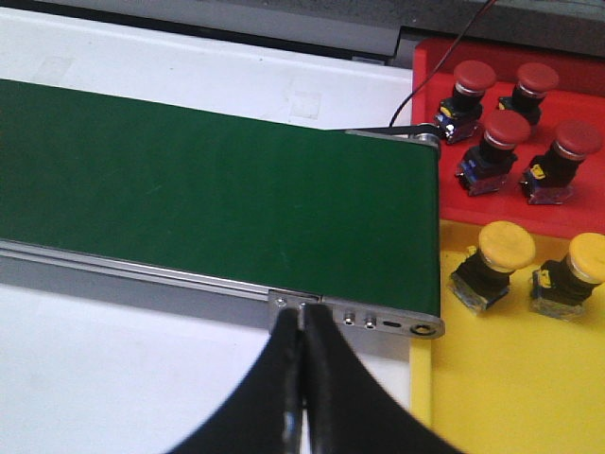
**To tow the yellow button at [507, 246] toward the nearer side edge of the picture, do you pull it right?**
Yes

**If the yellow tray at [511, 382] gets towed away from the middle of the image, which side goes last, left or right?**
Left

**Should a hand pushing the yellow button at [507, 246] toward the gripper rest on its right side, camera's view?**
Yes

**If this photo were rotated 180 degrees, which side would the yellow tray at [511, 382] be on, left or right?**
Left

